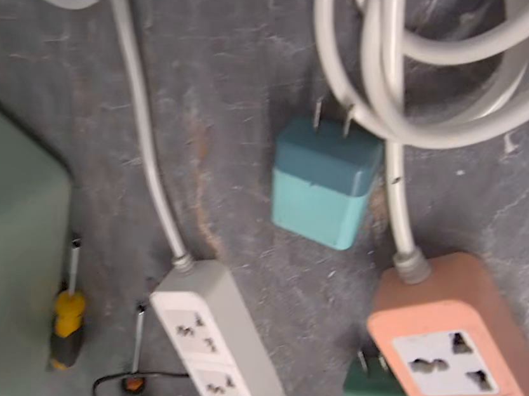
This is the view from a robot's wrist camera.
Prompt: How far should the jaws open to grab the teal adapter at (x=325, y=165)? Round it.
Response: 4 cm

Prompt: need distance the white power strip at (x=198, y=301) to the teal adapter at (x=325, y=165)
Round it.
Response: 13 cm

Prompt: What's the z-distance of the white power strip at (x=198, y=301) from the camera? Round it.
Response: 27 cm

